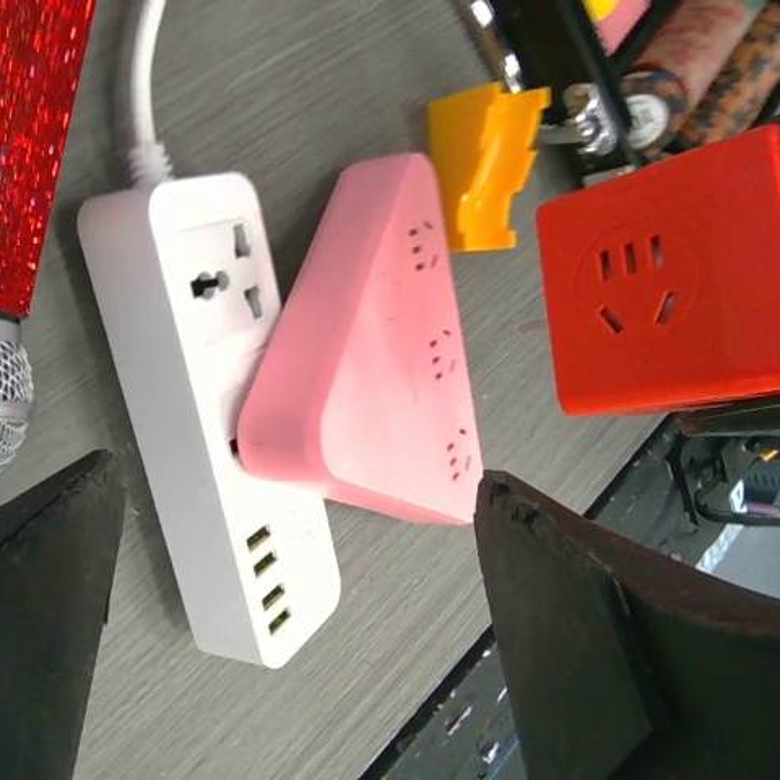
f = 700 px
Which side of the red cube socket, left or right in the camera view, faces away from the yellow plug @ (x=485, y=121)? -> Right.
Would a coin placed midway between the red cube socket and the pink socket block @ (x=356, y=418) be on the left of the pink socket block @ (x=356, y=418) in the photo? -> No.
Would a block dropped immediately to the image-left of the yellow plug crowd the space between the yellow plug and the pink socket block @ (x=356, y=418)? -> Yes.
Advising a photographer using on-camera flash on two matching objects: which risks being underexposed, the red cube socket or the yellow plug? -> The yellow plug.
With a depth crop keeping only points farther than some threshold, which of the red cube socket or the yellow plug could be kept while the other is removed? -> The yellow plug.
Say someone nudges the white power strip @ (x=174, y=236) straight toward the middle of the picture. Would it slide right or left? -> Right.
